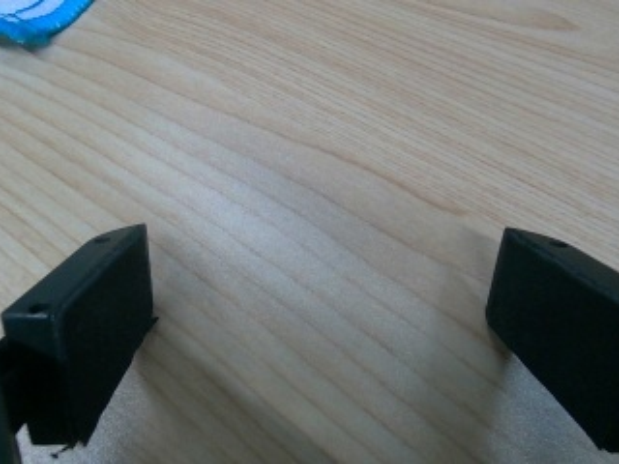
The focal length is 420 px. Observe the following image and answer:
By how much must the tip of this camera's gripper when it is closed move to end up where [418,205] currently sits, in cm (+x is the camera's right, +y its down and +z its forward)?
(2.9, -1.4, 0.4)

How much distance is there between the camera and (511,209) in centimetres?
11.8

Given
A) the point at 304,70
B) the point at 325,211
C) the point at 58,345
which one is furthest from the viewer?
the point at 304,70

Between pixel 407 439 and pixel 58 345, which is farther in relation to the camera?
pixel 407 439

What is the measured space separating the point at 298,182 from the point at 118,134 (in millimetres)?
57

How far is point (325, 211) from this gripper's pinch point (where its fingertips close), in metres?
0.013

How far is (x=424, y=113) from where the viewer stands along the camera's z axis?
0.133 metres

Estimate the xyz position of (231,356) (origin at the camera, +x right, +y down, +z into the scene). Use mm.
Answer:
(-18, 29, 95)

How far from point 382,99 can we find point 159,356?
0.325 ft

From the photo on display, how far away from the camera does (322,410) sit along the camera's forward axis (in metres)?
0.091

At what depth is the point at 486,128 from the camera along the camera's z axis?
0.430ft

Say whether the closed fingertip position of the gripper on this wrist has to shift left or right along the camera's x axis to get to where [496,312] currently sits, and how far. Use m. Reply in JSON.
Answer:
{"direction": "right", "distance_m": 0.041}

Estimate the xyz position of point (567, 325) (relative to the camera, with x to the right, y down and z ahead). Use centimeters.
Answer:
(4.2, 1.5, 7.1)

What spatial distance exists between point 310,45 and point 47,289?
0.384 feet

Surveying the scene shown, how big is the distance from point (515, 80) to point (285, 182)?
8.5 centimetres

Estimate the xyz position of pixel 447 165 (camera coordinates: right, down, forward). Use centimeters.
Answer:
(3.9, -1.9, 12.4)

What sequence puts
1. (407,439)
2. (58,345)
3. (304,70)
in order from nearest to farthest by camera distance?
1. (58,345)
2. (407,439)
3. (304,70)

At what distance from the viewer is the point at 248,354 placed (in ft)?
0.314

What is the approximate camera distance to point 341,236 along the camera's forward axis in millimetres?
111

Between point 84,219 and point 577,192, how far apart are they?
0.136 m

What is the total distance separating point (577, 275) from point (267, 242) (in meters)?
0.066

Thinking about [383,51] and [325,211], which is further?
[383,51]

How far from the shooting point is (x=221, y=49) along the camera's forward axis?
0.464 feet

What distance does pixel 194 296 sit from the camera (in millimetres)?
101

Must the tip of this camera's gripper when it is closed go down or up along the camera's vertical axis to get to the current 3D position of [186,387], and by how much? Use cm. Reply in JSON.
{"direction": "down", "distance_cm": 2.8}

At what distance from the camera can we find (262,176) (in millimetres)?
118

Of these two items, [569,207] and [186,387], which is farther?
[569,207]
